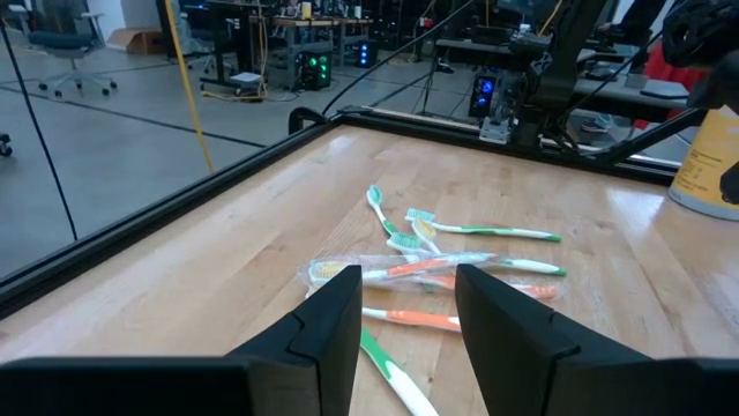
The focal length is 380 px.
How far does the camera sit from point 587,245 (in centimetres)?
43.8

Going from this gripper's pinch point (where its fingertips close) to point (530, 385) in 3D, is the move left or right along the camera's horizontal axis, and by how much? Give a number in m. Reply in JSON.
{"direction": "right", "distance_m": 0.018}

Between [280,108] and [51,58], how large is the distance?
2.925 m

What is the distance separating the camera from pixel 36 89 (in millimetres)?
3719

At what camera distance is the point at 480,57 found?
4.164ft

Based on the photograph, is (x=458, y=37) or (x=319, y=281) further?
(x=458, y=37)

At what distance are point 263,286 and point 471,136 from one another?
1.759 feet

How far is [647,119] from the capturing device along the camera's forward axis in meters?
1.051

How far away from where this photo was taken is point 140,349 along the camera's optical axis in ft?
0.840

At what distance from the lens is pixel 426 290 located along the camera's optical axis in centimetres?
33.3

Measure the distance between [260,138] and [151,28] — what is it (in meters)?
3.871

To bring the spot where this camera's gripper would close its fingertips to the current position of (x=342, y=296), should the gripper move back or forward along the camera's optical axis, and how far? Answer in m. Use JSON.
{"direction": "back", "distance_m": 0.027}

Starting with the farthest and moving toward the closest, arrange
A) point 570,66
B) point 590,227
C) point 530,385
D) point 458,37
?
point 458,37 > point 570,66 > point 590,227 > point 530,385

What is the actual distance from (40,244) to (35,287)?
188.4 cm

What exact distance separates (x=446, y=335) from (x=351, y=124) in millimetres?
574

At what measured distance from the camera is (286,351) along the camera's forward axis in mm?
59

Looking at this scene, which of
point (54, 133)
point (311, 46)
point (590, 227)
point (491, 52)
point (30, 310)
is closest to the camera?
point (30, 310)

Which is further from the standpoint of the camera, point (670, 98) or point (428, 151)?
point (670, 98)

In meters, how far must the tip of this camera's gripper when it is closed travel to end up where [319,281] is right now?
0.219

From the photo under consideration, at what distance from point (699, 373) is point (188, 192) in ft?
1.528

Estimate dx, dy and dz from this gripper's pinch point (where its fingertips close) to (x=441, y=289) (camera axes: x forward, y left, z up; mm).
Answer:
(222, -51, -49)

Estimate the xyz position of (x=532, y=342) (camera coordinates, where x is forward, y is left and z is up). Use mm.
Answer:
(64, -28, -23)

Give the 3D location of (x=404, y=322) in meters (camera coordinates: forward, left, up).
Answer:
(0.295, -0.026, -0.087)

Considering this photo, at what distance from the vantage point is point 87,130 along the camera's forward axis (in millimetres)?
3039

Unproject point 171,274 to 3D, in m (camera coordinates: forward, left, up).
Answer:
(0.327, 0.177, -0.055)

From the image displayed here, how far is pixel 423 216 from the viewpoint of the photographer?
432 millimetres

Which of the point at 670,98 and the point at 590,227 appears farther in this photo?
the point at 670,98
